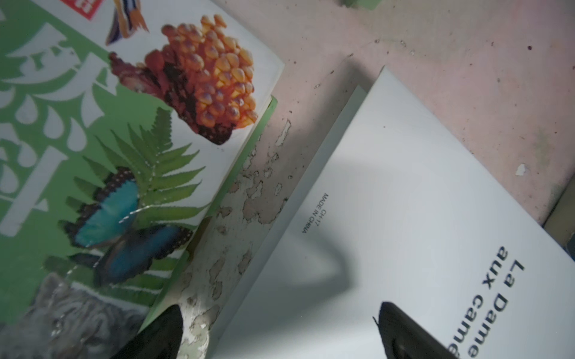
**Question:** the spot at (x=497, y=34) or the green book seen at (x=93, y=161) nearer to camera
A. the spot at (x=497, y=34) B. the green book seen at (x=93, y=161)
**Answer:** B. the green book seen at (x=93, y=161)

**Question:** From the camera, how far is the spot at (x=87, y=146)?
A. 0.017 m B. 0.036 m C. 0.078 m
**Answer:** C. 0.078 m

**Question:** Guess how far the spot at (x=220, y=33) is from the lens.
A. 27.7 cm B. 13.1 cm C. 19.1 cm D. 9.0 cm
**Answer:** D. 9.0 cm

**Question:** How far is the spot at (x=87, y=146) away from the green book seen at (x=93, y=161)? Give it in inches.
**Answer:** 0.2 in

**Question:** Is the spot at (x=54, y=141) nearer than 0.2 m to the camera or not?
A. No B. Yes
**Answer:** B. Yes

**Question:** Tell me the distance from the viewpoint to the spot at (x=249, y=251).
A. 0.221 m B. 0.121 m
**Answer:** B. 0.121 m

